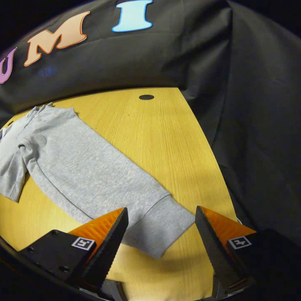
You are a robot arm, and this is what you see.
Where along the depth axis is pixel column 162, row 112, counting from the camera?
~0.383 m
Taking depth into account, what's the distance between pixel column 132, row 240 and pixel column 246, row 156?
~0.627 m
If I'm looking through this camera, how far away is the table seen at column 162, row 138?
~0.295 m
